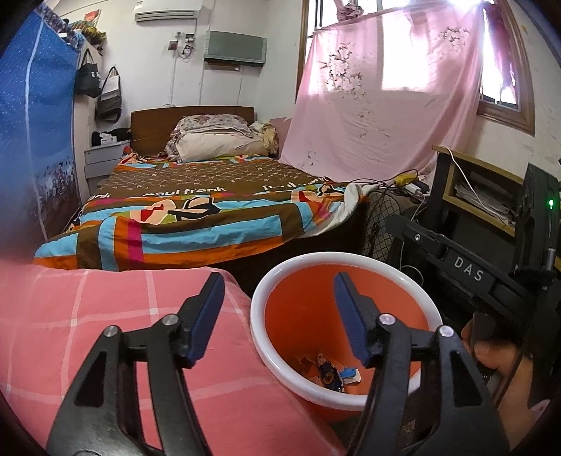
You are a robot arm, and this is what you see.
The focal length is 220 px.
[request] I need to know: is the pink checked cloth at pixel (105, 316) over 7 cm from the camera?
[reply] yes
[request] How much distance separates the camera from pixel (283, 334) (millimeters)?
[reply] 353 mm
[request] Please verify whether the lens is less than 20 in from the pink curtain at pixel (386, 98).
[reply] no
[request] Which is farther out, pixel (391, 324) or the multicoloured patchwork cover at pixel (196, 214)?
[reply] the multicoloured patchwork cover at pixel (196, 214)
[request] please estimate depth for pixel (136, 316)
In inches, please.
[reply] 6.9 in
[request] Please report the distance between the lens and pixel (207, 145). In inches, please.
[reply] 67.9 in
